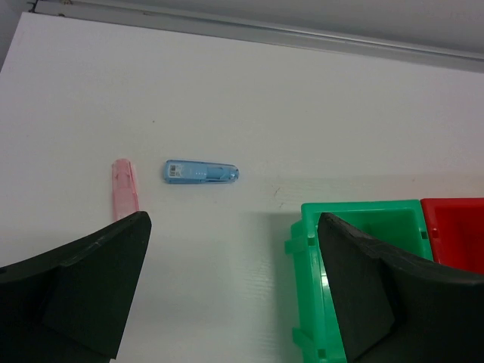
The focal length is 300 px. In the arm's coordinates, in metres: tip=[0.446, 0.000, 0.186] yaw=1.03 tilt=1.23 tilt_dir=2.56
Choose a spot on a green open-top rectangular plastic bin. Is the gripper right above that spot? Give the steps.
Green open-top rectangular plastic bin: pixel (395, 222)
Spot straight below the gripper: (221, 256)
Error right in the image ≈ 0.177 m
Error up in the image ≈ 0.030 m
Image right, in the arm's axes = (cos(yaw), sin(yaw)) = (cos(1.03), sin(1.03)) = (0.515, 0.857)
Image up, in the arm's axes = (-sin(yaw), cos(yaw)) = (-0.857, 0.515)
Move = error right · image right + error up · image up = 0.177 · (0.515, 0.857) + 0.030 · (-0.857, 0.515) = (0.065, 0.167) m
Target = tip + move = (0.446, 0.000) + (0.065, 0.167) = (0.511, 0.167) m
Length of the move = √(0.065² + 0.167²) = 0.179 m
Lined up (within 0.02 m)? 0.179 ≥ 0.02, so no
